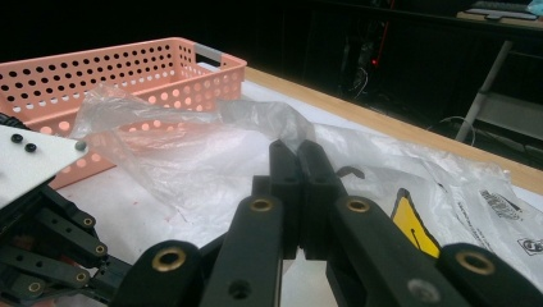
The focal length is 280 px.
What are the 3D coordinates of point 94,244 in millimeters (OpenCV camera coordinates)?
(-119, 62, 186)

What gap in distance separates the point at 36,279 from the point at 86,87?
37.7cm

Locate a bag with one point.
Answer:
(192, 147)

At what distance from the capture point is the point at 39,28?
0.87 metres

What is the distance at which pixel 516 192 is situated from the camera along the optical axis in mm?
319

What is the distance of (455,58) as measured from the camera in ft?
4.60

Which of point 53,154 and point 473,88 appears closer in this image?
point 53,154

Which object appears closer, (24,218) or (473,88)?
(24,218)

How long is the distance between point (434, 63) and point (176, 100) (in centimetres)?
158.8

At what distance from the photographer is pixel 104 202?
279mm

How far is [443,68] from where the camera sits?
57.71 inches

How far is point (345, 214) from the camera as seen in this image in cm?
6.8

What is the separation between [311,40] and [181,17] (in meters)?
0.67

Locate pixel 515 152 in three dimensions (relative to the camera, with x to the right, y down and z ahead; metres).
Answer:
(1.260, -0.002, 1.425)

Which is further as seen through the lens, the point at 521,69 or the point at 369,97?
the point at 369,97

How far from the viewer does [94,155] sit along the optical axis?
306 millimetres

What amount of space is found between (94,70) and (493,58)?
155.7 cm

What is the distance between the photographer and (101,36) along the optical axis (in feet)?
3.39
